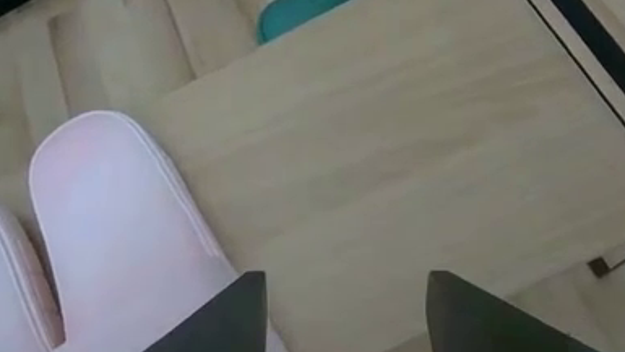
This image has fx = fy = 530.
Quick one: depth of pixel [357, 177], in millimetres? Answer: Approx. 286 millimetres
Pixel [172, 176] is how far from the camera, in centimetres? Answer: Approx. 28.1 centimetres
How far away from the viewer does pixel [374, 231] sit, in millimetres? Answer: Approx. 272 millimetres
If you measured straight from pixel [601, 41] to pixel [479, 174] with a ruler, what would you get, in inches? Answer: Approx. 3.2 inches
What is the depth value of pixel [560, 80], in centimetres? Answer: Approx. 28.1 centimetres
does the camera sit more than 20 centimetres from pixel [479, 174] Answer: Yes
